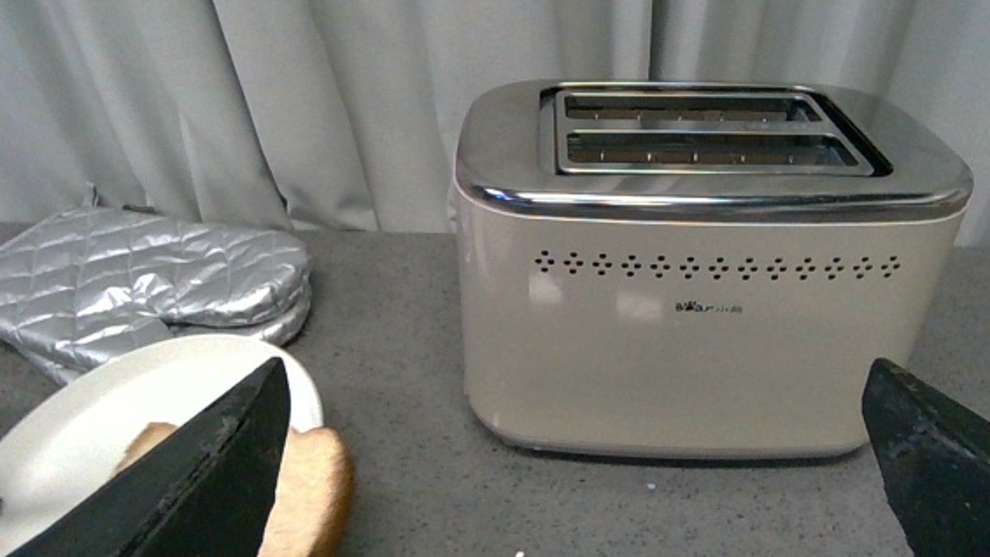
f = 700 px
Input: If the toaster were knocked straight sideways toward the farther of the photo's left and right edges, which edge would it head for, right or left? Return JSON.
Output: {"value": "left"}
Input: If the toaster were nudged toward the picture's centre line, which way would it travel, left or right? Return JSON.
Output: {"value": "left"}
